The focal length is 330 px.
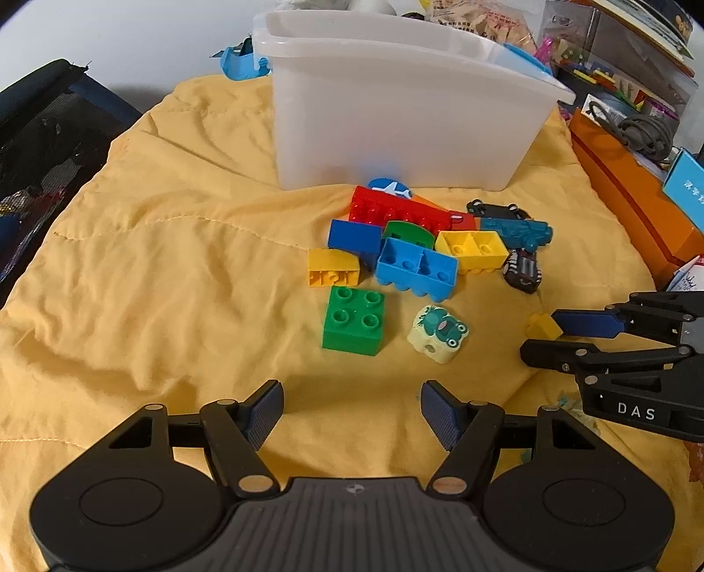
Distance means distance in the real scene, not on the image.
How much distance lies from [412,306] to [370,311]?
0.127ft

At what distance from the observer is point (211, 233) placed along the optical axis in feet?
0.676

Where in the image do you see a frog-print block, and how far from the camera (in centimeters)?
[438,330], 17.3 centimeters

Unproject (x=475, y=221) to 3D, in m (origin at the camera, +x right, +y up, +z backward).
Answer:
(0.095, 0.069, -0.229)

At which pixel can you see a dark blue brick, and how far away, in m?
(354, 238), 0.186 m

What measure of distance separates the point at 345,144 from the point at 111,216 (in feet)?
0.647

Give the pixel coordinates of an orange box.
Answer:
(629,203)

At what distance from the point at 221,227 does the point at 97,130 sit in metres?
0.645

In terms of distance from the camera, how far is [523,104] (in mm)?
198

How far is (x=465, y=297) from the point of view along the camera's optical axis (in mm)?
206

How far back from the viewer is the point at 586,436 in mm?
67

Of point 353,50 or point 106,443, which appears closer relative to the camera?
point 106,443

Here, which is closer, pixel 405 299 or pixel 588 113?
pixel 405 299

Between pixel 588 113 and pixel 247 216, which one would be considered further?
pixel 588 113

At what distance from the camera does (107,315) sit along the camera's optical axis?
16.4cm

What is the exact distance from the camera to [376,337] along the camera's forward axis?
161 millimetres

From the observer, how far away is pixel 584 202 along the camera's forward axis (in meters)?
0.300

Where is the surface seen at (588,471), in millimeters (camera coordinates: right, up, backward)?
(54, -36, -54)

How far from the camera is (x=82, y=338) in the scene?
0.503 feet

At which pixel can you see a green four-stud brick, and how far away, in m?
(352, 324), 0.164 m

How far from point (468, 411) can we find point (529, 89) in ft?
0.765

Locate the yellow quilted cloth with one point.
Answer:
(167, 247)
